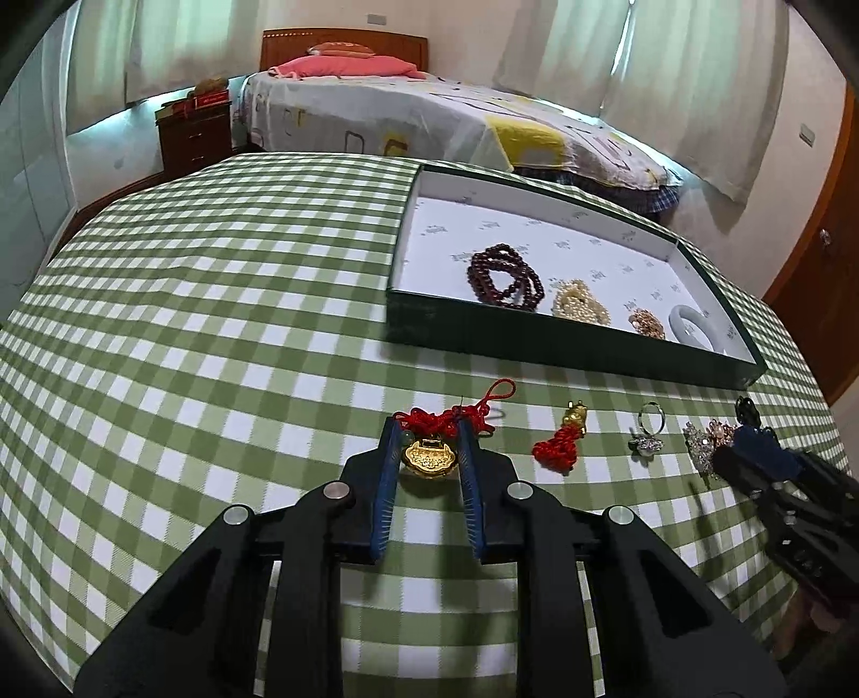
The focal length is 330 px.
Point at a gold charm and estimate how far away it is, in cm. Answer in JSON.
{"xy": [428, 456], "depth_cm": 12.0}
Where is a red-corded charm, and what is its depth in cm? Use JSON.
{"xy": [556, 454], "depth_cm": 13.9}
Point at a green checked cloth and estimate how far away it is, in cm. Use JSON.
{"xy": [198, 357], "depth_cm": 15.0}
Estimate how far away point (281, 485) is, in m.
0.12
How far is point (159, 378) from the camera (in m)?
0.14
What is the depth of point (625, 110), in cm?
116.5
